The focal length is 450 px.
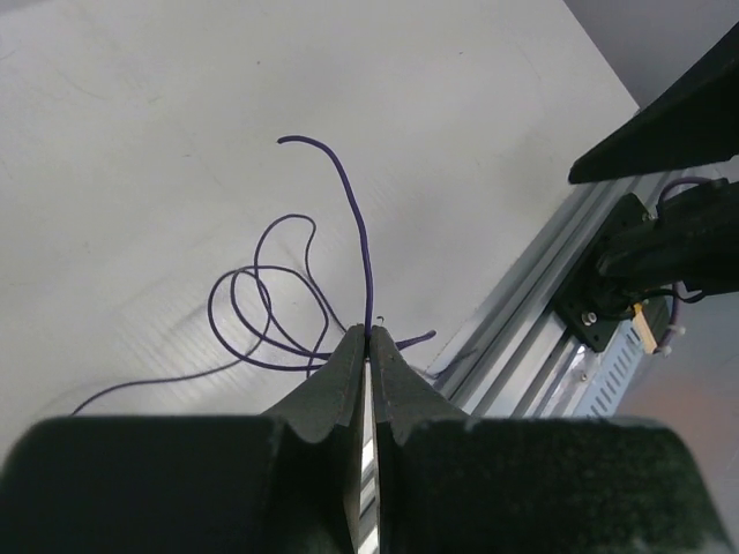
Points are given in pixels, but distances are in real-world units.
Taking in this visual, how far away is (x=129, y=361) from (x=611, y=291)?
40.9 centimetres

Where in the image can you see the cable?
[364, 234]

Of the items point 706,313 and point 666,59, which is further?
point 666,59

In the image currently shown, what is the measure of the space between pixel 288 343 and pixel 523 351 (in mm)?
208

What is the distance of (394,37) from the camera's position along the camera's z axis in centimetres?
41.2

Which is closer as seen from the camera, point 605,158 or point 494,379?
point 605,158

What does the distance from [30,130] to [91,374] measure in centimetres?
14.6

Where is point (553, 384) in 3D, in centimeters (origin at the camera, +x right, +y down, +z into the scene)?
(15.8, 8.8, 39.4)

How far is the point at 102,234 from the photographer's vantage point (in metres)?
0.263

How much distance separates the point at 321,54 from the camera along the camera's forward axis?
369 mm

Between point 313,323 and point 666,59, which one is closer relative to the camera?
point 313,323

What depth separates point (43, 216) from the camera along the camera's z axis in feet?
0.826

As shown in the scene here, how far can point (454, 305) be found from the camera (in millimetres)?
367

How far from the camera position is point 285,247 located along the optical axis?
1.027 feet

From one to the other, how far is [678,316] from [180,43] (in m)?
0.550

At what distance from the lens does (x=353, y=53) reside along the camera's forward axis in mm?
386

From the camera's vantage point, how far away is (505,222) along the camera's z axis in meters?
0.416

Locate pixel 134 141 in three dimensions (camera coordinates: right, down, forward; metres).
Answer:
(-0.151, -0.091, 0.285)
